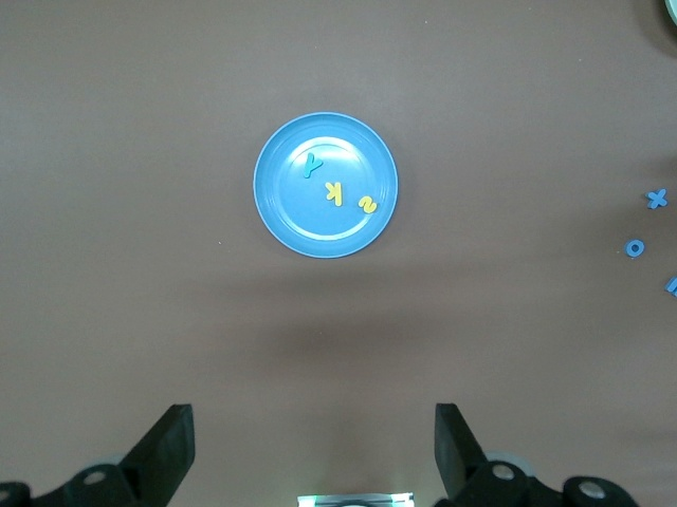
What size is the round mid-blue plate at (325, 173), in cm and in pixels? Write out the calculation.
Real size ~ 19.7 cm
Edges: (325, 112), (325, 257)
Size in the image = 257 - 112 = 145 px
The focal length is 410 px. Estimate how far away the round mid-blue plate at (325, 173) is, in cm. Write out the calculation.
Depth = focal length * real size / size in the image = 410 * 19.7 / 145 = 55.7 cm
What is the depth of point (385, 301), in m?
0.613
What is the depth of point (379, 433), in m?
0.651
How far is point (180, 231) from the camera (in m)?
0.596
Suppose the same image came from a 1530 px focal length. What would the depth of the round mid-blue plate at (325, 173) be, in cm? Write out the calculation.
Depth = focal length * real size / size in the image = 1530 * 19.7 / 145 = 207.9 cm
